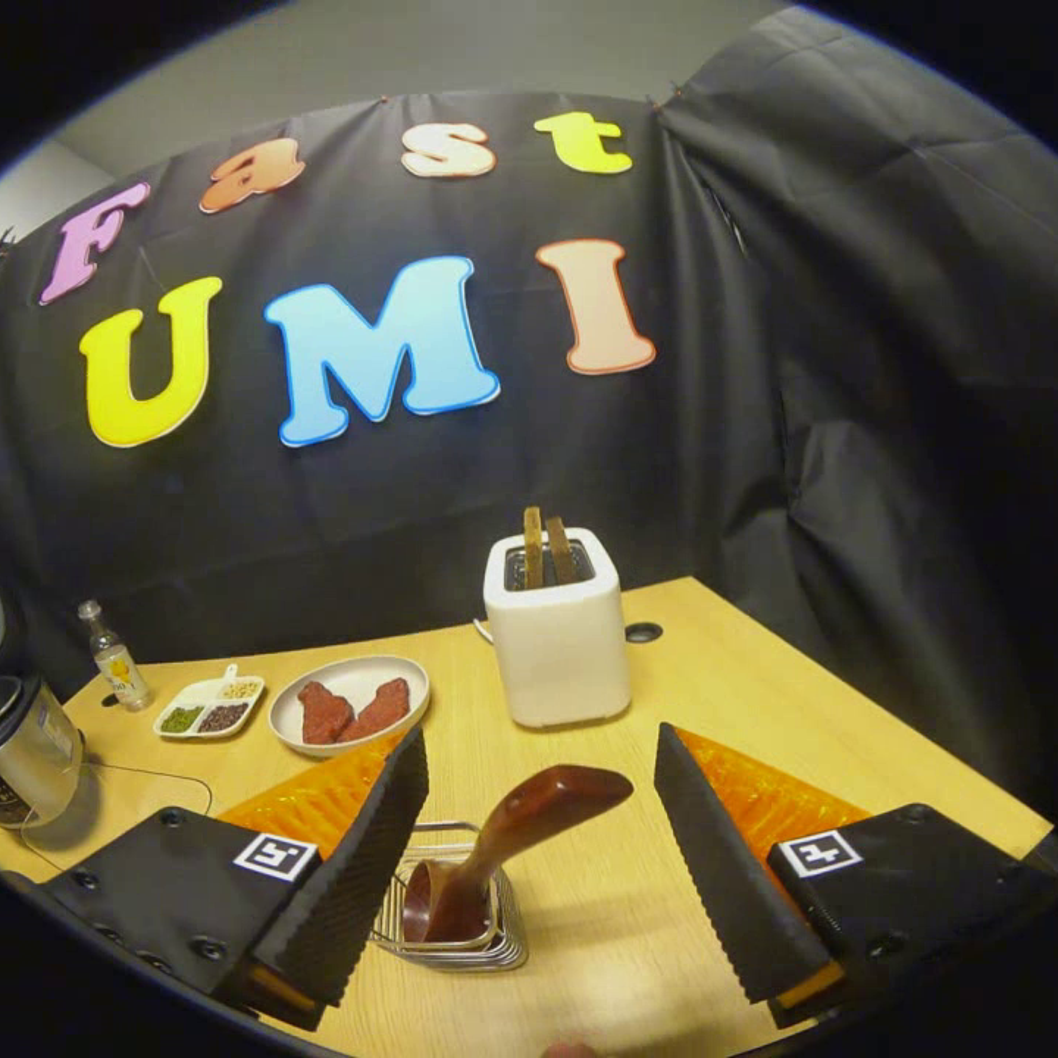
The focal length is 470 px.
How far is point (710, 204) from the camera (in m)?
0.660
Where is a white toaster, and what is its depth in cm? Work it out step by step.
Location: (559, 629)
Edges: (490, 637), (621, 617)
Apparent span = √((621 − 490)² + (637 − 617)²) = 133 px
Real span ≈ 11.1 cm
Distance from the camera = focal length × real span / apparent span = 470 × 11.1 / 133 = 39.2 cm
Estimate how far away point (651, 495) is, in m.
0.805
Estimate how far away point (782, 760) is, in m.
0.297
